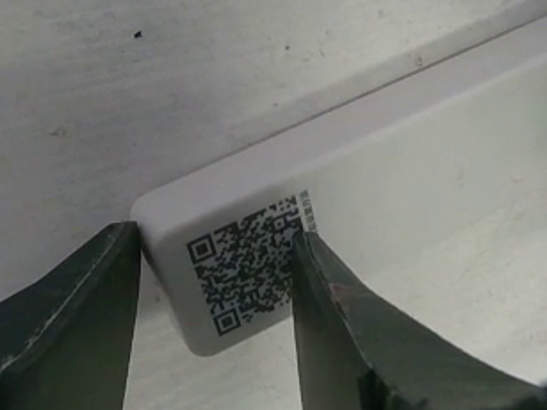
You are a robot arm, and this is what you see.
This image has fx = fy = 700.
Can you tell how far the surface at x=439, y=362 is from the camera?
About 8.2 cm

Tell me the distance from the viewpoint to the surface at x=464, y=95.
About 15.7 cm

how far away is the surface at x=412, y=325 from the camera in this shot
About 9.6 cm

The surface at x=321, y=111 is how far from the surface at x=412, y=325?
About 8.1 cm

How far is the surface at x=321, y=111 from where the picture was taken?
About 16.7 cm

Estimate the camera's range to the surface at x=398, y=109.
About 15.7 cm

Compute the depth of the surface at x=6, y=189 in camera coordinates.
About 14.2 cm

